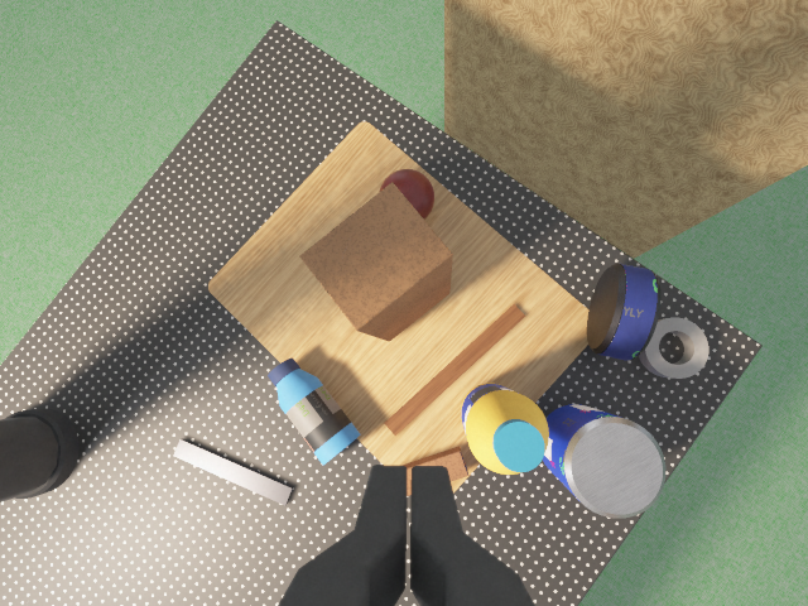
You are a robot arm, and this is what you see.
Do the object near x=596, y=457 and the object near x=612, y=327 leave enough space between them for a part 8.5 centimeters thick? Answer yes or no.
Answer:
no
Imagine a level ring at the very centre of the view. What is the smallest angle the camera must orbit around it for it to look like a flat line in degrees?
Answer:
81°
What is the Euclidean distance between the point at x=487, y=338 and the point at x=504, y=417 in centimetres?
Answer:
16.5 centimeters
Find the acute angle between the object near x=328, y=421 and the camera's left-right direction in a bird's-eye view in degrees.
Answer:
51°
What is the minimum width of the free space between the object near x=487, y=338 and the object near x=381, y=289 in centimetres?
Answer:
5.2 centimeters
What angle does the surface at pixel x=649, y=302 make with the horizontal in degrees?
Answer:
7°
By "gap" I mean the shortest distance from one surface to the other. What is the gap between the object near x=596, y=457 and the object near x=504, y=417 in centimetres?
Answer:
2.0 centimeters
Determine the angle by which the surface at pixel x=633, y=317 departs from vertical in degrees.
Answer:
76°
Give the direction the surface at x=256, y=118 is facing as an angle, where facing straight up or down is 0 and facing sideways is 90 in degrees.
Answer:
0°
